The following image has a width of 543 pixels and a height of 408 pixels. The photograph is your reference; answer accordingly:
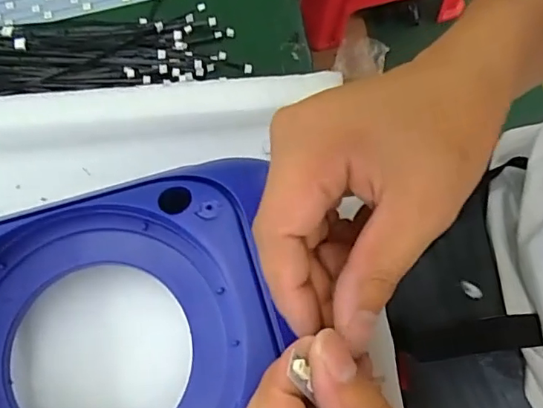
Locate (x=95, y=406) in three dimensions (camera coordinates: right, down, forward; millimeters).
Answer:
(-98, 113, 287)

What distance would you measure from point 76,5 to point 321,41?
35.81 inches

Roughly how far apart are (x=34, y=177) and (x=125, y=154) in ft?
0.189

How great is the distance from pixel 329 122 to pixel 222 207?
0.086m

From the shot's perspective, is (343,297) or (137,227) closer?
(343,297)

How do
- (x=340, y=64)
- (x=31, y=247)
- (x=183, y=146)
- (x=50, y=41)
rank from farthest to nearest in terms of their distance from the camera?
(x=340, y=64)
(x=50, y=41)
(x=183, y=146)
(x=31, y=247)

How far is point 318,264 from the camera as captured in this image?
0.213 m

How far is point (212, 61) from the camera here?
357mm

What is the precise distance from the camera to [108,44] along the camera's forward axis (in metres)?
0.358

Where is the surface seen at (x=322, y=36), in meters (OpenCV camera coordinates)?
(0.112, -0.377, 1.211)

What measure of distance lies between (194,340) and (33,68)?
0.217 m

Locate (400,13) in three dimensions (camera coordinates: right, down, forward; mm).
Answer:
(295, -438, 1248)

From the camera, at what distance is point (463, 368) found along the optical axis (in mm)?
426

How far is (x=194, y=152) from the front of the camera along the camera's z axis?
0.325 metres

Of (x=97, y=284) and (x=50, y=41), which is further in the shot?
(x=50, y=41)

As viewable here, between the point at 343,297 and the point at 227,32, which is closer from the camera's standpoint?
the point at 343,297

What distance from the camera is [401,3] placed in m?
1.225

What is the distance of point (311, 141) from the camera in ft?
0.620

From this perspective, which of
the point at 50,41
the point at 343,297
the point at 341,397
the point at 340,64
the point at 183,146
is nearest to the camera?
the point at 341,397

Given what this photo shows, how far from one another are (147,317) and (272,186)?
0.146m

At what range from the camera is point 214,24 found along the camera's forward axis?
36.7 cm

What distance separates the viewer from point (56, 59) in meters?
0.352

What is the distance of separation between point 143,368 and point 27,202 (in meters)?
0.123
